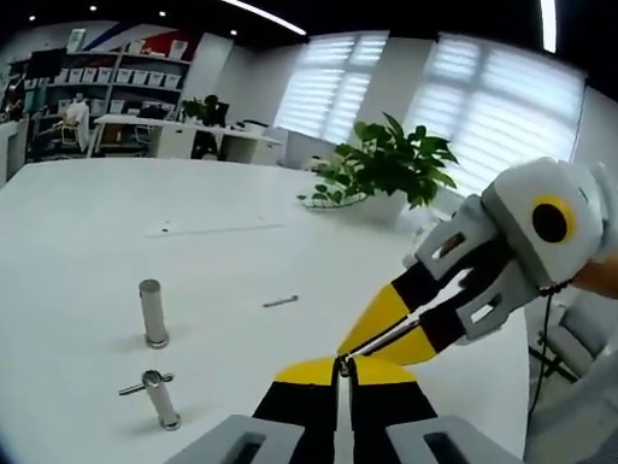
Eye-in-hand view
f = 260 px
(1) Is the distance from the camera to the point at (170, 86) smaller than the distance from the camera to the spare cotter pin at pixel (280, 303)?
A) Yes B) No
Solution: B
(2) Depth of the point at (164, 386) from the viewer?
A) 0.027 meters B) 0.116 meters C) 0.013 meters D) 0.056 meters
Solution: B
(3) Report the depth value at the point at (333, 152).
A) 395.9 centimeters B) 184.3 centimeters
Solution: B
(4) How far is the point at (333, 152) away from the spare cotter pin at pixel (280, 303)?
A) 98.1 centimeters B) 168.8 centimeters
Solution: B
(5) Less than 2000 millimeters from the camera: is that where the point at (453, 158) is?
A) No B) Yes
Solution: B
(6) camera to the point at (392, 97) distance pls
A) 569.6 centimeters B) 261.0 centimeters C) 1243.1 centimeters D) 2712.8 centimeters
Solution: B
